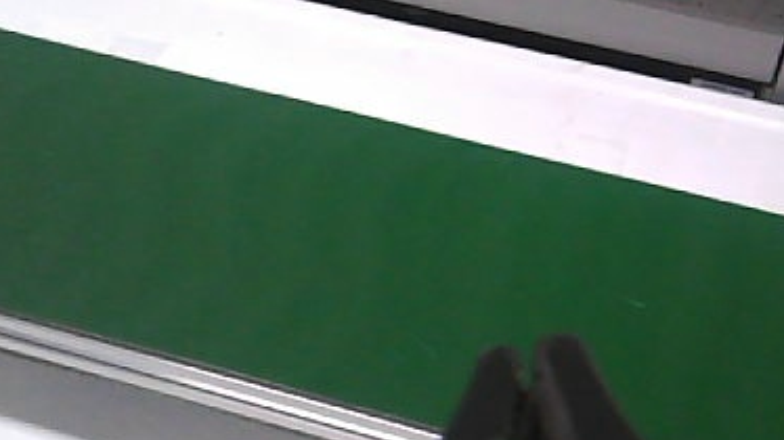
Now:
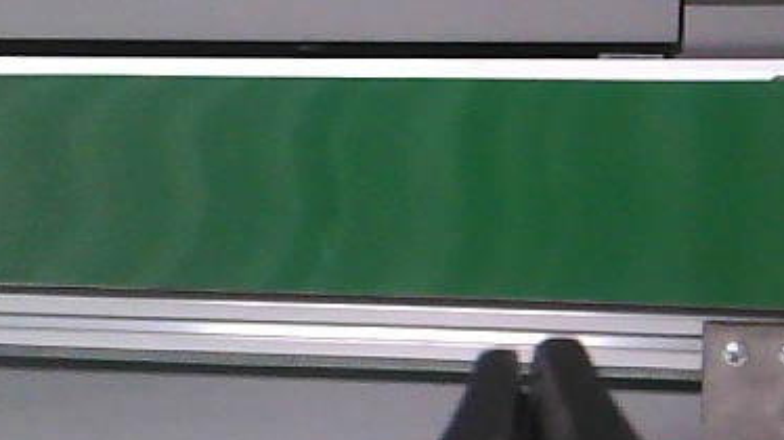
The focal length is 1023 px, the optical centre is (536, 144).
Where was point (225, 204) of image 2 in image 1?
[336, 282]
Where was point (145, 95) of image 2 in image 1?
[271, 116]
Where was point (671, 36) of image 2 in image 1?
[766, 77]
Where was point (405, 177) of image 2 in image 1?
[497, 281]
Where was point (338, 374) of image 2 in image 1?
hidden
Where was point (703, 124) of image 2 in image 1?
[775, 273]
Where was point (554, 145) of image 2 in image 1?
[635, 270]
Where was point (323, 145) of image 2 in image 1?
[427, 222]
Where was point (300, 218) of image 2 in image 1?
[401, 317]
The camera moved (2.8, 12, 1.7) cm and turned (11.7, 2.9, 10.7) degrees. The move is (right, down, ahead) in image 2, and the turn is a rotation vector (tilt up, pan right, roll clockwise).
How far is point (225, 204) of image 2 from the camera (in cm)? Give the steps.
In image 1: (336, 282)
Lens distortion: small
Corrected for the turn = (336, 282) rotated by (-11.7, -2.9, -10.7) degrees = (321, 549)
Shift in y = 549 - 204 = 345 px
Pixels from centre = 549 - 144 = 405 px
Depth = (focal length · move down - pixels from centre · move ahead) / shift = (1023 · 12 - 405 · 1.7) / 345 = (12276 - 688.5) / 345 = 11587.5 / 345 = 33.6 cm
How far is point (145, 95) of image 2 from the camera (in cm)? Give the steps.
In image 1: (271, 116)
Lens distortion: small
Corrected for the turn = (271, 116) rotated by (-11.7, -2.9, -10.7) degrees = (228, 384)
Shift in y = 384 - 95 = 289 px
Pixels from centre = 384 - 144 = 240 px
Depth = (focal length · move down - pixels from centre · move ahead) / shift = (1023 · 12 - 240 · 1.7) / 289 = (12276 - 408) / 289 = 11868 / 289 = 41.1 cm
